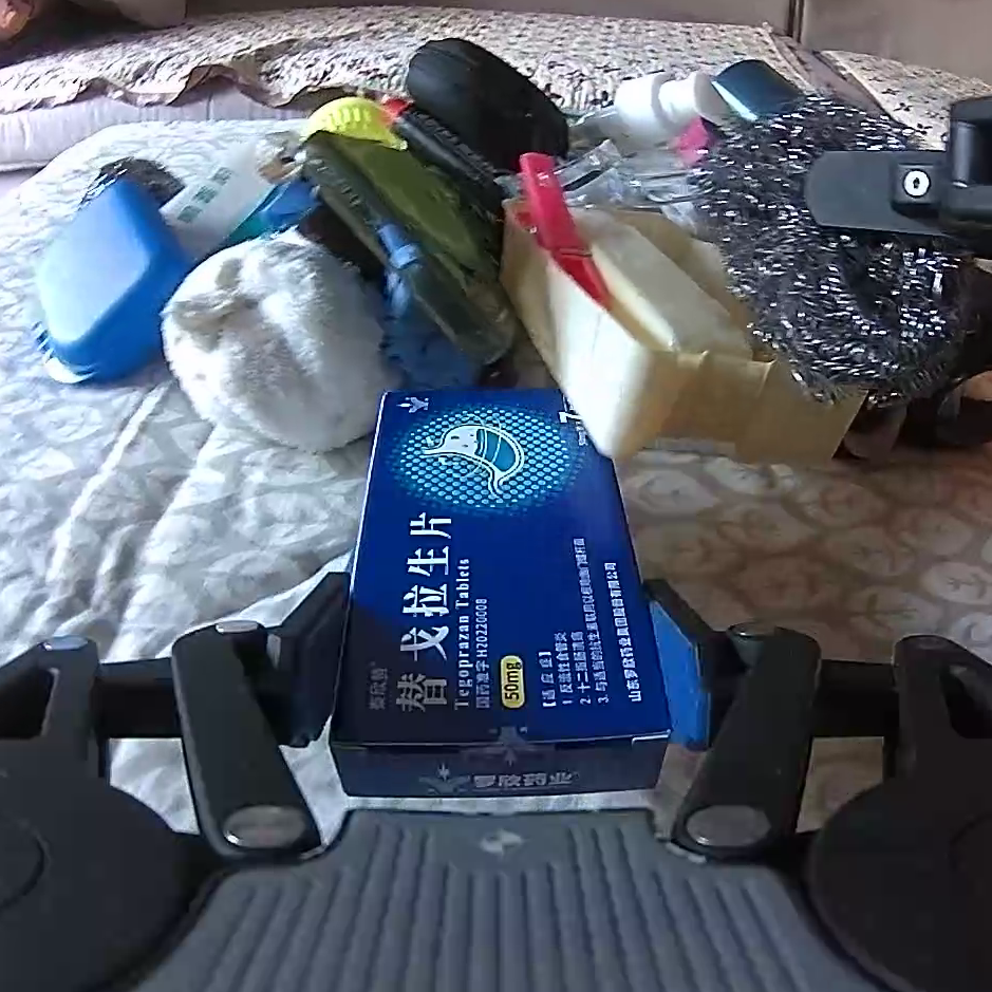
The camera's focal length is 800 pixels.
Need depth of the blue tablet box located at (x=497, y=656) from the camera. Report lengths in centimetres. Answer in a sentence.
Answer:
The range from the camera to the blue tablet box located at (x=497, y=656) is 12.1 centimetres.
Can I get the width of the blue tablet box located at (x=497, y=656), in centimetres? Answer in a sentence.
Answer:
A gripper closing on the blue tablet box located at (x=497, y=656) needs an opening of about 5.0 centimetres.
